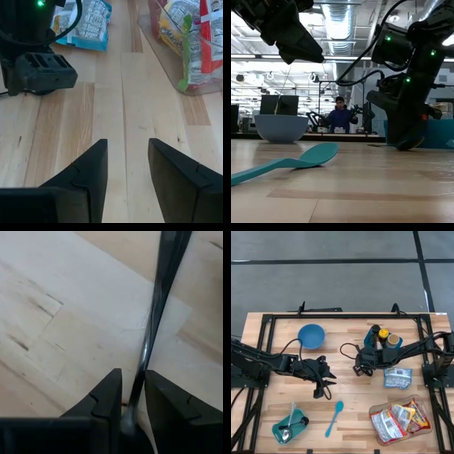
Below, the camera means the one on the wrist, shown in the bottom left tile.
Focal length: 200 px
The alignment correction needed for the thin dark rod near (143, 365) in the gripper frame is 0.7 cm to the right and 0.0 cm up.
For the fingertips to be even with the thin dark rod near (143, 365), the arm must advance 1.6 cm.
